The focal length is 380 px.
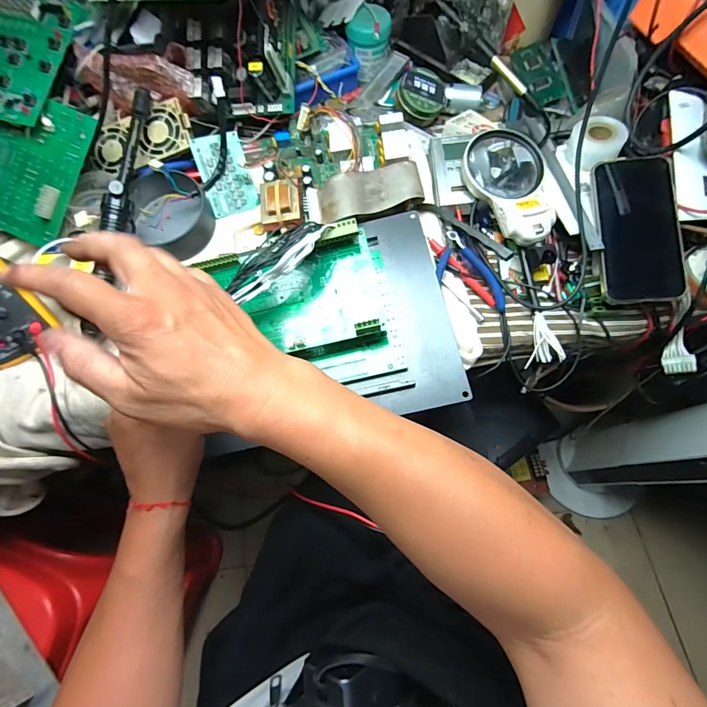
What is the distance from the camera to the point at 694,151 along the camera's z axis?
407 mm

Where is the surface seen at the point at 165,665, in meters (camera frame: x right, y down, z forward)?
(-0.152, 0.252, 0.308)

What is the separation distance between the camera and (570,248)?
0.47 metres

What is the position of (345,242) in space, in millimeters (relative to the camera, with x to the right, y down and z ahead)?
(-9, -119, 406)

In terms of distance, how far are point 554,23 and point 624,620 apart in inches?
28.12

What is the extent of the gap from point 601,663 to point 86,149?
0.63 metres

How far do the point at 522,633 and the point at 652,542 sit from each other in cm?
110.8

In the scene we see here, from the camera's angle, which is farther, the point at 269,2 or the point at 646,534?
the point at 646,534

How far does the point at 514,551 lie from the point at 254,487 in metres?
0.91

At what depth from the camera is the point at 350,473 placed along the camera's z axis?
0.722 feet

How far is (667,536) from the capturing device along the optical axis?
3.256ft

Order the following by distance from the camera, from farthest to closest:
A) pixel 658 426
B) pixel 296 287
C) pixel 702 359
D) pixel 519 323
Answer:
pixel 658 426 → pixel 702 359 → pixel 519 323 → pixel 296 287

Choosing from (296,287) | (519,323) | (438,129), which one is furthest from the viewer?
(438,129)

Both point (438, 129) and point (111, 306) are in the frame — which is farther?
point (438, 129)

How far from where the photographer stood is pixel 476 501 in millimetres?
217

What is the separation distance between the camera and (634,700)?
17.4cm

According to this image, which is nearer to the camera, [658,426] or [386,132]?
[386,132]

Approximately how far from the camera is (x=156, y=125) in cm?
47.5

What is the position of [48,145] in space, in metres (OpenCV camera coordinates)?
(-0.348, -0.238, 0.435)

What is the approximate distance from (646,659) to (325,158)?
0.54 meters

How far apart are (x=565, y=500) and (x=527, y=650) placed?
2.973ft

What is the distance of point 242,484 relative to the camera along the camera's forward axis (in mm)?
1009

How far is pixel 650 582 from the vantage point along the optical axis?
0.92m
